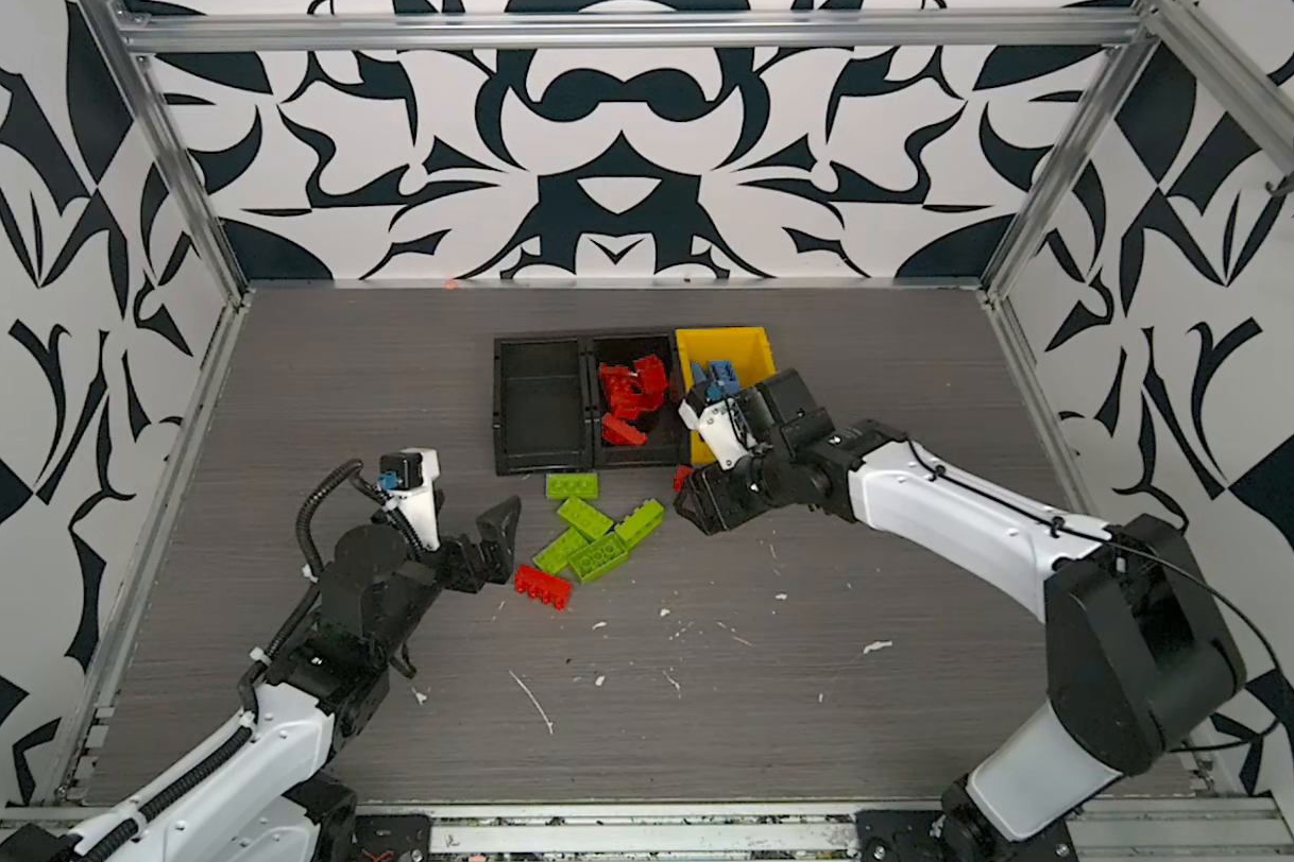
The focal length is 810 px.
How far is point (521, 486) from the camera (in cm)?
100.6
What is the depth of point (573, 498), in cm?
98.4
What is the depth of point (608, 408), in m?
1.06
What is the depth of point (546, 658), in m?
0.88
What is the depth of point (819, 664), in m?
0.88
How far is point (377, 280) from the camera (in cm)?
128.4
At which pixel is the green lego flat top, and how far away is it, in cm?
(559, 487), 101.4 cm
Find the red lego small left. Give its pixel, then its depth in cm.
(554, 592), 91.4 cm
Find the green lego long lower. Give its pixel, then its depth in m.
(561, 551), 0.953 m
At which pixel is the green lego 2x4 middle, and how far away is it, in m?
(595, 523), 0.966 m
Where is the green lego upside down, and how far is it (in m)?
(594, 561), 0.929 m
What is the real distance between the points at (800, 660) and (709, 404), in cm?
30.6
